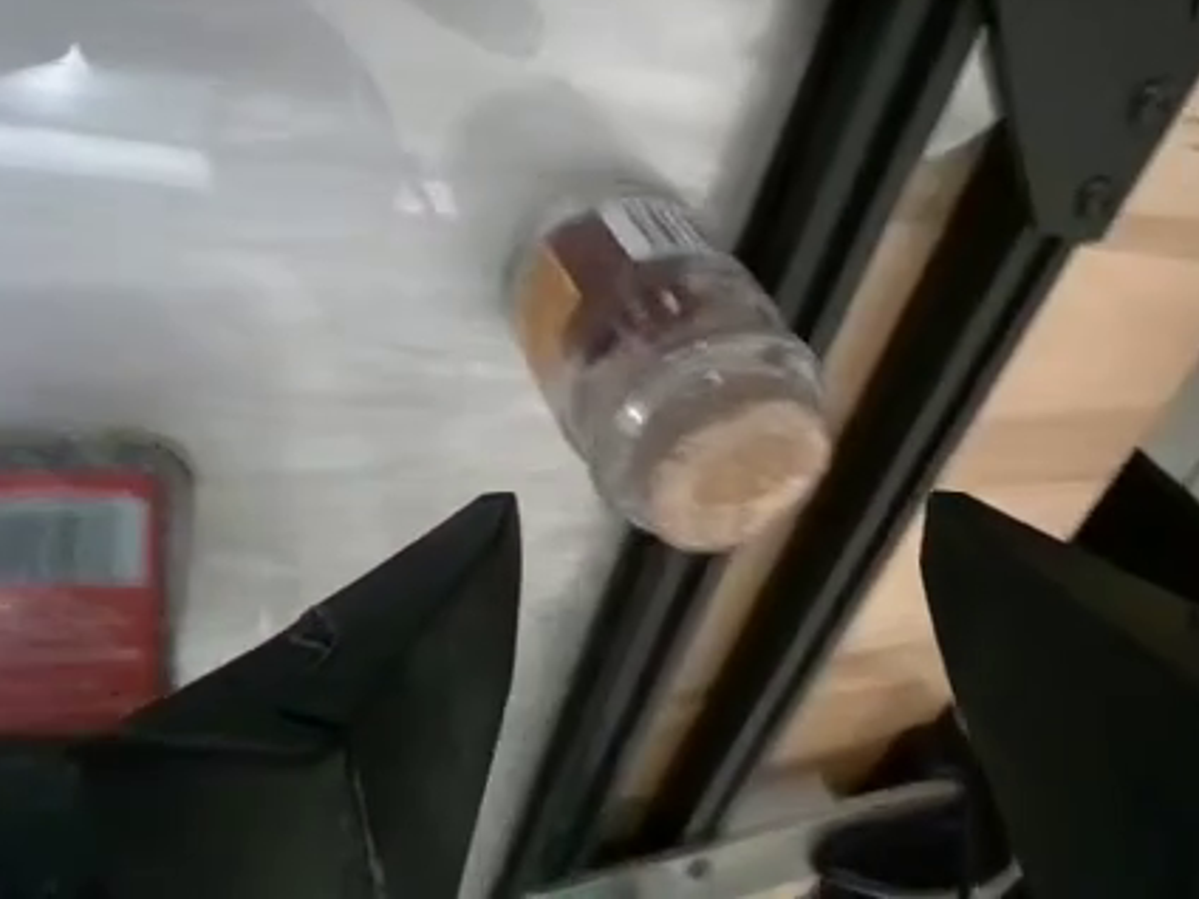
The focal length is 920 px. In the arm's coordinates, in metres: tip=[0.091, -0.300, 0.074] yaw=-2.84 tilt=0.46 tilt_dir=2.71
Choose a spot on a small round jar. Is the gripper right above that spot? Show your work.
Small round jar: at (663, 368)
Where the gripper would land: (658, 397)
Gap right in the image ≈ 0.002 m
Gap up in the image ≈ 0.002 m
Image right, in the arm's axes = (cos(yaw), sin(yaw)) = (cos(-2.84), sin(-2.84)) = (-0.955, -0.297)
Image up, in the arm's axes = (-sin(yaw), cos(yaw)) = (0.297, -0.955)
Move = gap right × image right + gap up × image up = 0.002 × (-0.955, -0.297) + 0.002 × (0.297, -0.955) = (-0.001, -0.003) m
New position = tip + move = (0.091, -0.300) + (-0.001, -0.003) = (0.090, -0.303) m
Distance to move = √((-0.001)² + (-0.003)²) = 0.003 m
Lined up (within 0.02 m)? 0.003 < 0.02, so yes
